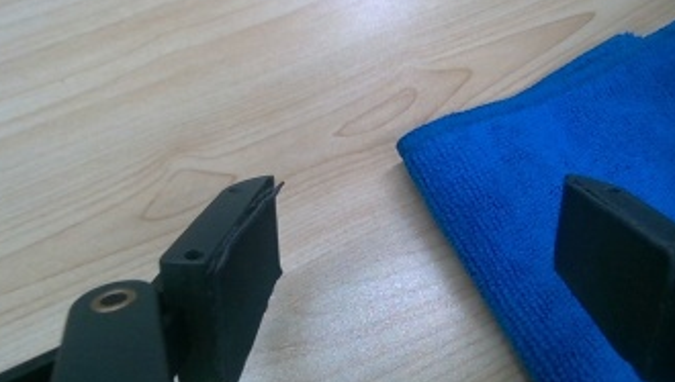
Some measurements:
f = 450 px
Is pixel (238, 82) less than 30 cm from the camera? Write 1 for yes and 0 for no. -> 1
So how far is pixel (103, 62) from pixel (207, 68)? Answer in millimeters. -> 40
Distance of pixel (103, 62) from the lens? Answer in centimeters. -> 17.5
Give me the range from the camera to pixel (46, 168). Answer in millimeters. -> 153
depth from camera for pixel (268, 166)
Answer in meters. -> 0.153
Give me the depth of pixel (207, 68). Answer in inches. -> 6.8
